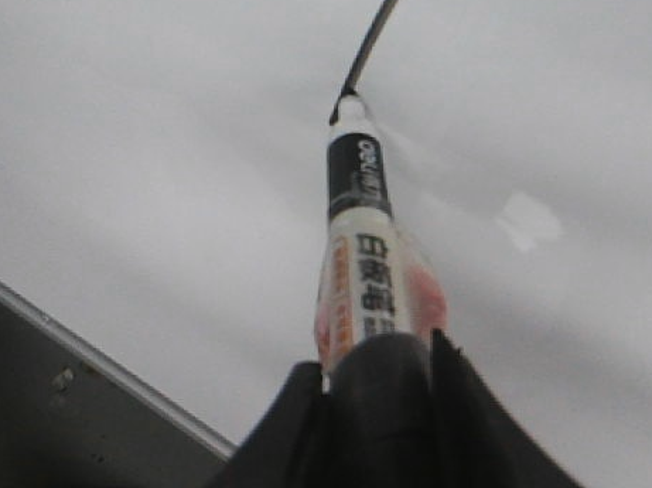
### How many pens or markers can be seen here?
Just one

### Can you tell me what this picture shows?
A dark gripper holds a marker with Chinese writing on it against a shiny white surface, with a dark line at the marker's tip.

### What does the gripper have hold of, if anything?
It is holding a whiteboard marker with a white and black body.

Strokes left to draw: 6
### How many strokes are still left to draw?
6 strokes

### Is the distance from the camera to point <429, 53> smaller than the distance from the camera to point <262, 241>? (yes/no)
yes

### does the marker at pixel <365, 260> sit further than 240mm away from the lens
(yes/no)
no

